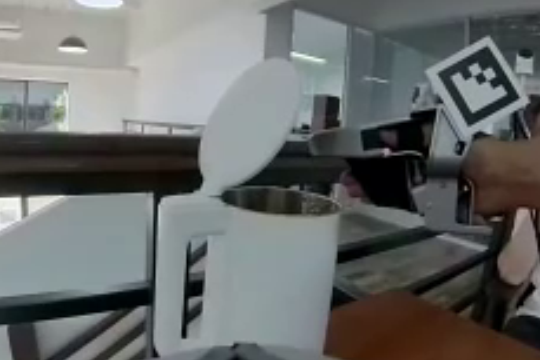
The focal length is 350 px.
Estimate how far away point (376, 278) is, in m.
2.574
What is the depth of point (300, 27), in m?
4.101
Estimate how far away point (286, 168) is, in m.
0.583
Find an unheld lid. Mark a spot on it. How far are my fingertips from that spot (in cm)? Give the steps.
Where the fingertips would meet: pixel (251, 328), depth ≈ 11.0 cm
Unheld lid: pixel (248, 128), depth ≈ 31.8 cm
Forward = object depth − fingertip depth = 31.8 − 11.0 = 20.8 cm
Right of the fingertips ≈ 1.1 cm
Down from the fingertips ≈ -8.7 cm
Straight-line distance = √(forward² + right² + down²) = √(20.8² + 1.1² + (-8.7)²) = 22.6 cm
